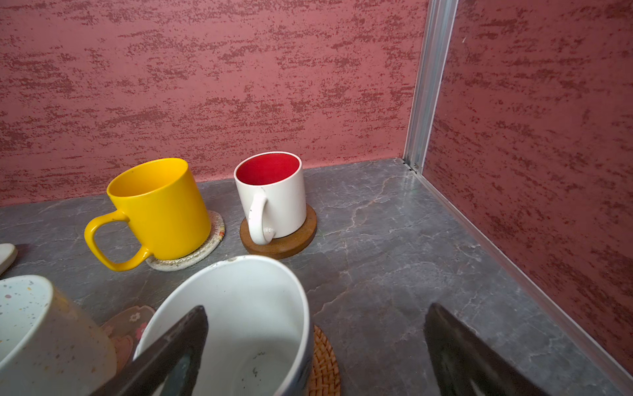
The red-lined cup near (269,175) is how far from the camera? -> about 31.7 cm
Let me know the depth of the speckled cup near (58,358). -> about 13.5 cm
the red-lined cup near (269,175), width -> about 7.7 cm
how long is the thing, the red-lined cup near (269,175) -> about 11.1 cm
